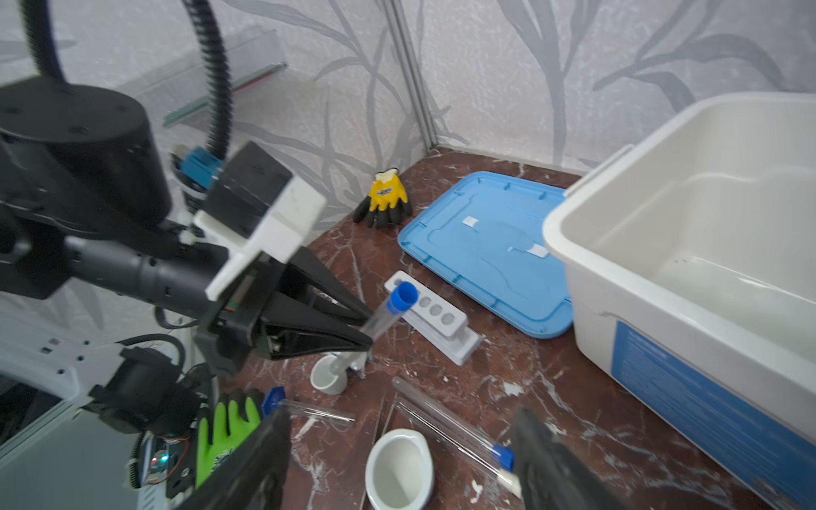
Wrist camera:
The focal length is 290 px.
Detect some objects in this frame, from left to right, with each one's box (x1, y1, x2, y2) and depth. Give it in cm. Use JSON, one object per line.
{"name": "blue plastic lid", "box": [261, 386, 286, 417], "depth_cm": 39.8}
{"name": "white cup", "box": [310, 354, 348, 395], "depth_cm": 39.3}
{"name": "yellow black glove", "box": [352, 168, 411, 227], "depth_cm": 65.1}
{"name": "white cup", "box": [365, 429, 434, 510], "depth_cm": 30.9}
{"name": "blue plastic lid", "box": [388, 282, 419, 315], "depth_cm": 18.4}
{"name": "blue plastic lid", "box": [398, 172, 573, 338], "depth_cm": 49.9}

